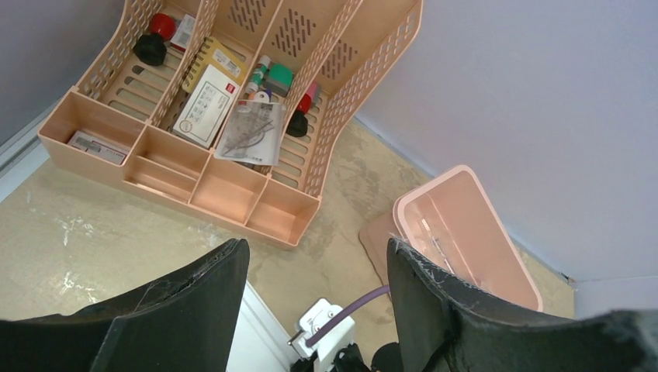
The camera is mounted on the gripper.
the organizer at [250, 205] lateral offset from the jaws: Left by 11.3 cm.
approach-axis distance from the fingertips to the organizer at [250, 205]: 22.6 cm.
